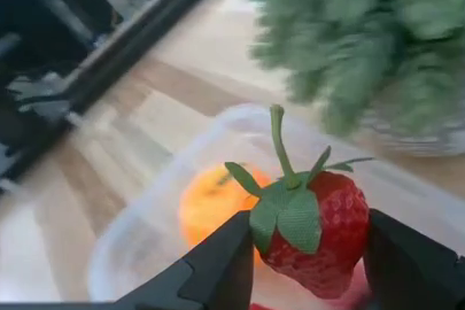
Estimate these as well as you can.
Euclidean distance to the strawberry at pixel (310, 226) from fingertips	0.024 m
